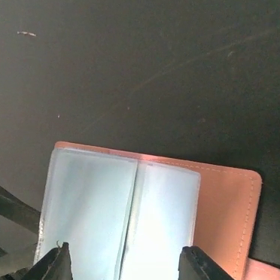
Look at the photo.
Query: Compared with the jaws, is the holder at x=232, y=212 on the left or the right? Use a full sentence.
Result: The holder at x=232, y=212 is positioned to the gripper's right.
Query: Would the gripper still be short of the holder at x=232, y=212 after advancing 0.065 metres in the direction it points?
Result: Nope
